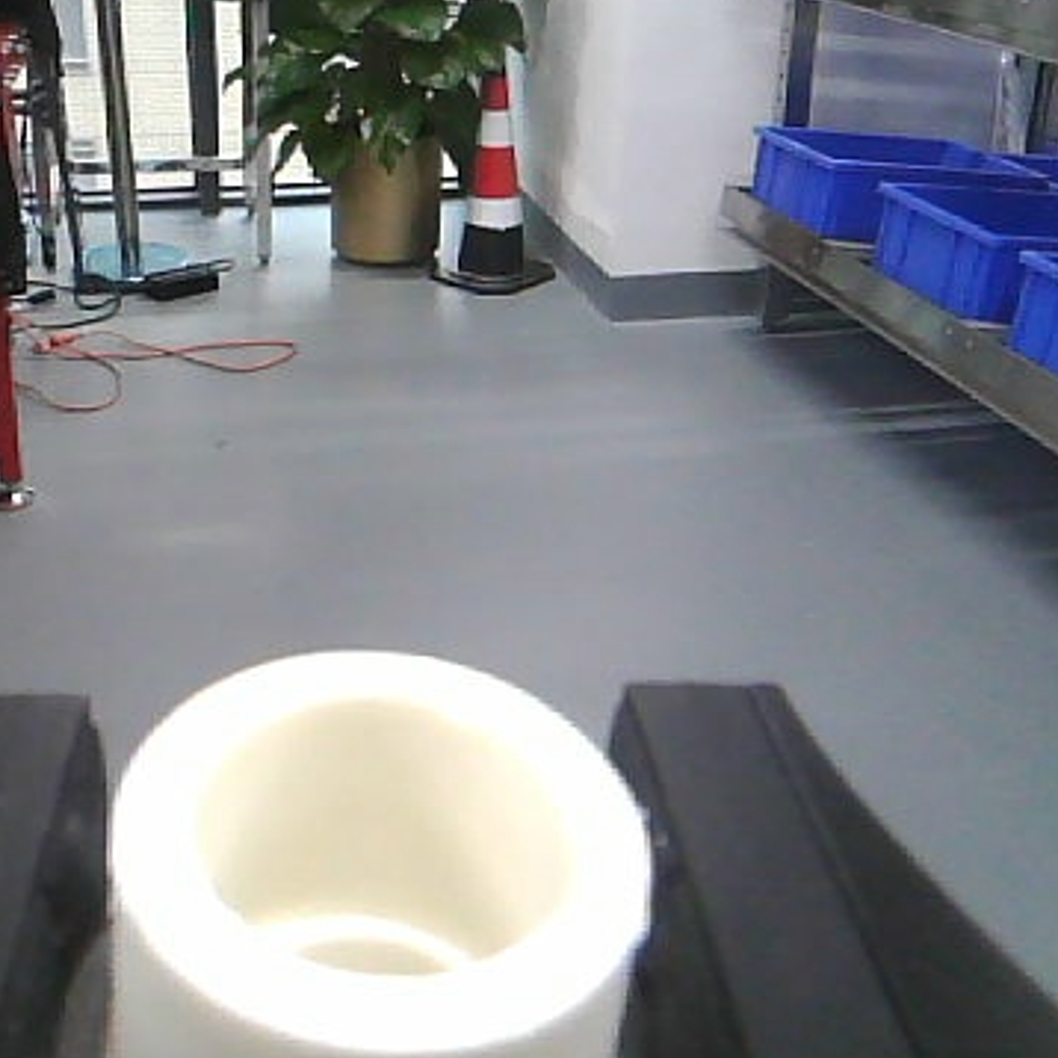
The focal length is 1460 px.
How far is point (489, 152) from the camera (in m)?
3.357
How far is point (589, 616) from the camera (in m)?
2.136
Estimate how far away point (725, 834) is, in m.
0.094
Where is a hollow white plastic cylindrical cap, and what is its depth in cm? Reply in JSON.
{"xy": [379, 855], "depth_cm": 10.7}
